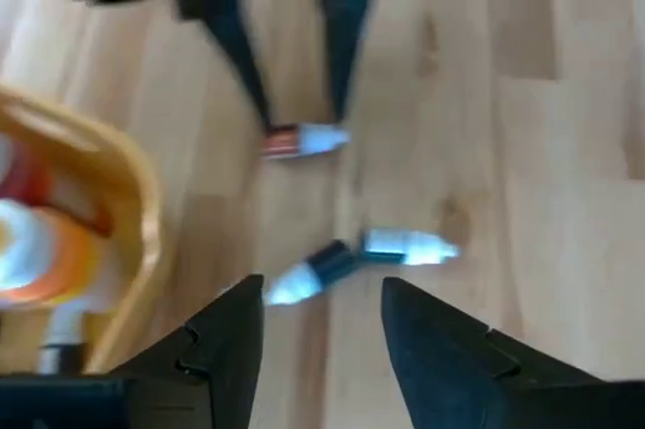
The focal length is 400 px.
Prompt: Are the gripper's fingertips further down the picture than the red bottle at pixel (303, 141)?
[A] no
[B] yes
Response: [B] yes

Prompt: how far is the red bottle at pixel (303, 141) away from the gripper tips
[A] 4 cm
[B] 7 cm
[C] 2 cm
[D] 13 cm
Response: [D] 13 cm

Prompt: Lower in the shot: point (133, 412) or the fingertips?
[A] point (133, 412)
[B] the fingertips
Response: [A] point (133, 412)

